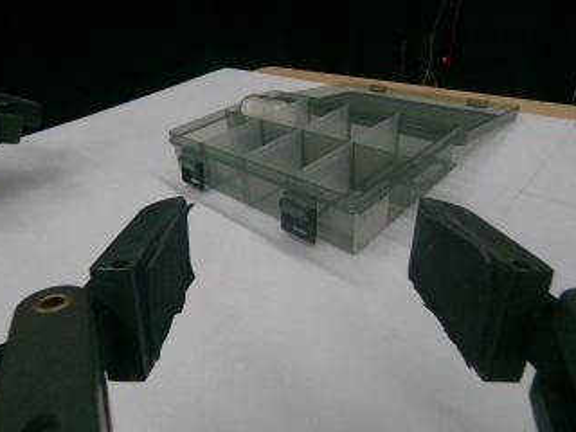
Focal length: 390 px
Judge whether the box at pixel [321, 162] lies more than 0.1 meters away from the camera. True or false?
true
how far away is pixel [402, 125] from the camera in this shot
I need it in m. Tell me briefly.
0.319 meters from the camera.
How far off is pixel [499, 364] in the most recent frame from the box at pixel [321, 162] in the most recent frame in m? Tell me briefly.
About 0.195 meters, straight-line.
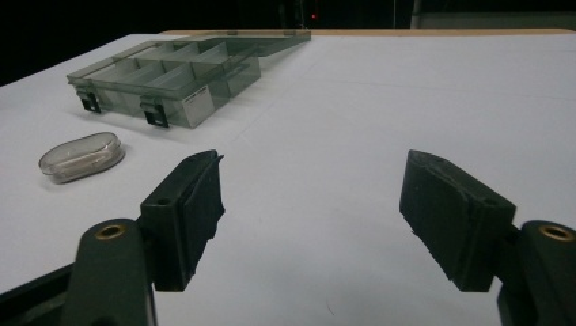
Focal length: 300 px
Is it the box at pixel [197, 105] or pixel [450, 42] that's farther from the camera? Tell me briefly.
Pixel [450, 42], I'd say.
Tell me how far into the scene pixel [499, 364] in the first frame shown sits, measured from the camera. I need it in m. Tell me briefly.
Maybe 0.078 meters.
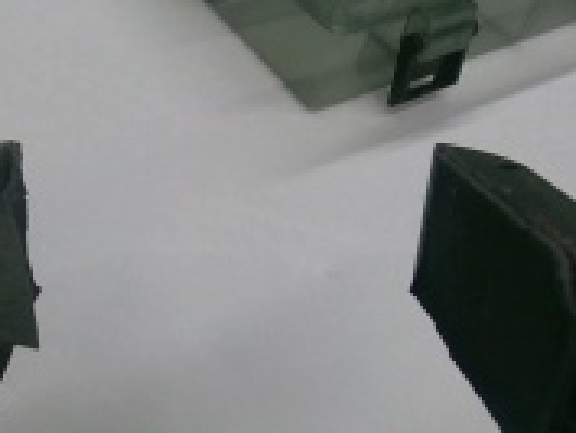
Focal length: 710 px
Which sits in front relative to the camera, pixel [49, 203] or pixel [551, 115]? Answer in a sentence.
It looks like pixel [49, 203] is nearer.
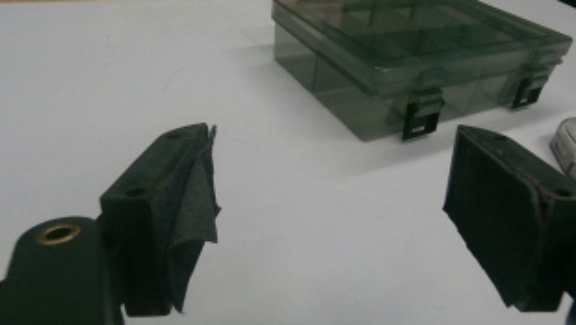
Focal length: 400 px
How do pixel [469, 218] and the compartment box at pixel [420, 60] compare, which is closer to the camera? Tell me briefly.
Closer: pixel [469, 218]
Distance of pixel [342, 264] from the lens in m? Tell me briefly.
0.177 meters.
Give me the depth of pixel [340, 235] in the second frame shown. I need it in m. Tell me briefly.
0.167 meters, roughly.
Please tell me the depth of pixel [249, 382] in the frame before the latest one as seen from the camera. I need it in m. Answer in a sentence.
The camera is 0.163 meters from pixel [249, 382] in the frame before the latest one.
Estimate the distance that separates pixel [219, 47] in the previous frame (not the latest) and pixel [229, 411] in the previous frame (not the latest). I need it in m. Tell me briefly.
About 0.132 meters, straight-line.
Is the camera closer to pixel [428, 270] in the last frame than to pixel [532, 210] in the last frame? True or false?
false
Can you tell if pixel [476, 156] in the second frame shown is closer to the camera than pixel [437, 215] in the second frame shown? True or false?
false
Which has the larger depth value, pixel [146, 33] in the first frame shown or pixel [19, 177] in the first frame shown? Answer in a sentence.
That's pixel [146, 33] in the first frame shown.
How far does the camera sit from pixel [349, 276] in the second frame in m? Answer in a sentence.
I'd estimate 0.147 meters.
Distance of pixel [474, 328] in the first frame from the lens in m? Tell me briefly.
Roughly 0.081 meters.
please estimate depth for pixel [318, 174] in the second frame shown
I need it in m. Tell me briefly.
About 0.209 meters from the camera.
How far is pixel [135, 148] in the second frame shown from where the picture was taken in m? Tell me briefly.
About 0.273 meters.
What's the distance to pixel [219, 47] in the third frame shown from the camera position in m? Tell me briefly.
Roughly 0.242 meters from the viewpoint.
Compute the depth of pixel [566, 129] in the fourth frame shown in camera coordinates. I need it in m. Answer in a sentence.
The camera is 0.260 meters from pixel [566, 129] in the fourth frame shown.
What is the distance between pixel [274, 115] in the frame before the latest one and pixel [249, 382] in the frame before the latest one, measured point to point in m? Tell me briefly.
Estimated: 0.093 meters.
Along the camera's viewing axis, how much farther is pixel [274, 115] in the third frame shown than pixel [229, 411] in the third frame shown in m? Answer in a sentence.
Depth difference is 0.067 meters.
